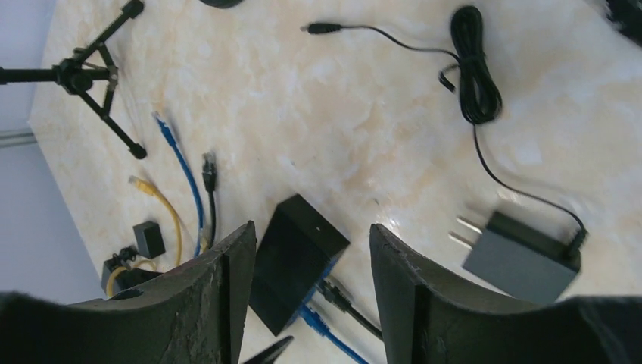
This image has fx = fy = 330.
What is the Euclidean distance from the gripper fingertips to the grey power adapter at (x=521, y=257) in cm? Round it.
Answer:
12
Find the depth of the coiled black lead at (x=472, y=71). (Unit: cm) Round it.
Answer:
18
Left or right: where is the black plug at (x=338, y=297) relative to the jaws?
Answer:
right
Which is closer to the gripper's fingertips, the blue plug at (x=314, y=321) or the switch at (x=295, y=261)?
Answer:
switch
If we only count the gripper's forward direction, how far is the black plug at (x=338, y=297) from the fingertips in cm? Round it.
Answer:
3
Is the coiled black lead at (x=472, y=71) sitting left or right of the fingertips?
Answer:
right
